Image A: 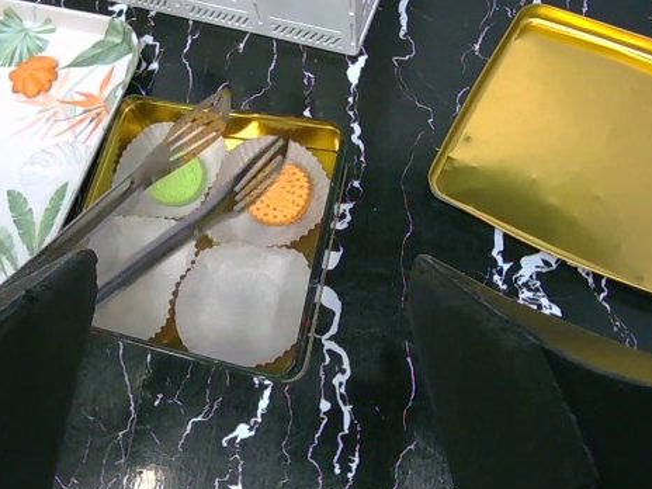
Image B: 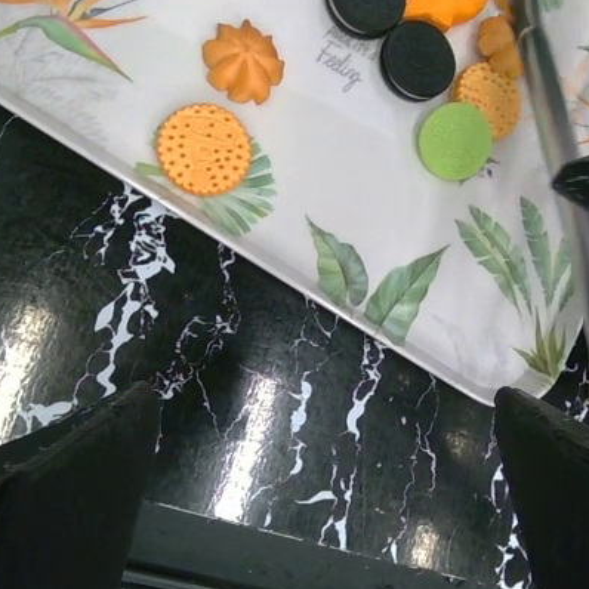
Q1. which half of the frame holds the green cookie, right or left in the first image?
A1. left

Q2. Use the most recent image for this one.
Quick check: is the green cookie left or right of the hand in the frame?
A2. right

